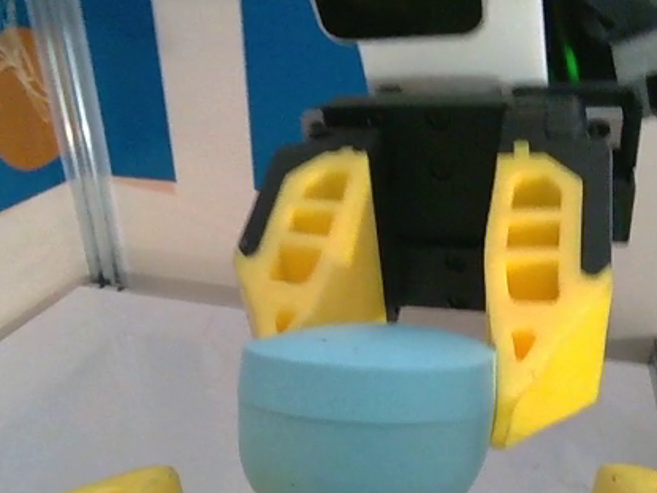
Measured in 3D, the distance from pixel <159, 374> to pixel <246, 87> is 34.0cm.
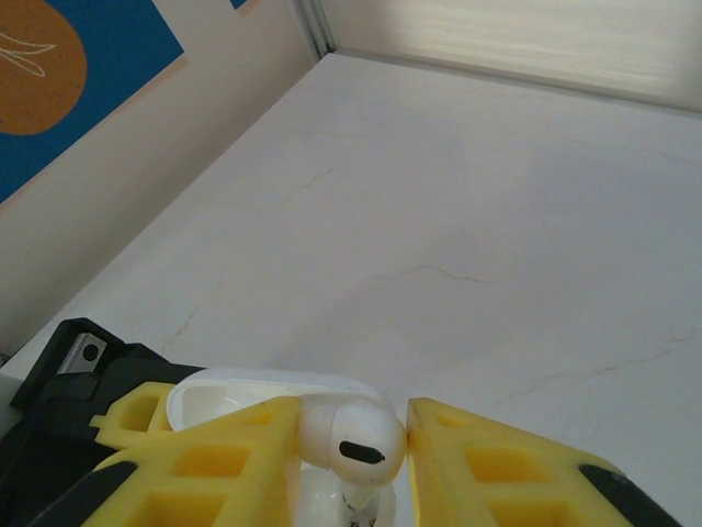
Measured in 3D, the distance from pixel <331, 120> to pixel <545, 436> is 50.3cm.
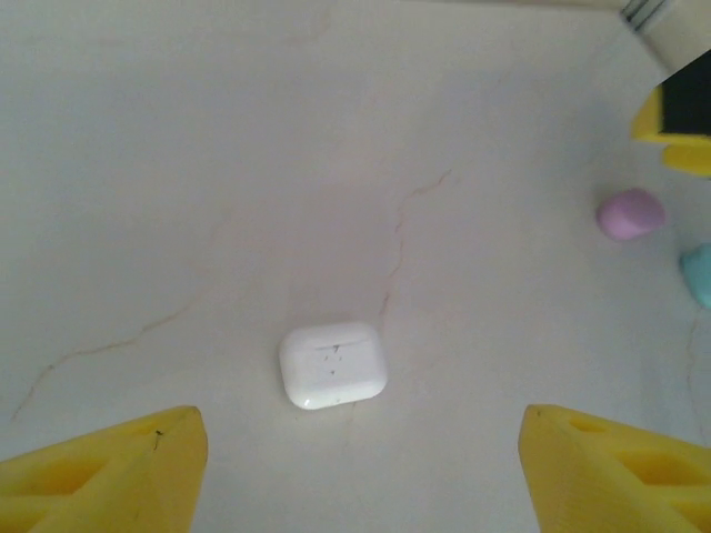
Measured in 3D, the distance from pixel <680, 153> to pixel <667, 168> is 11.6cm.
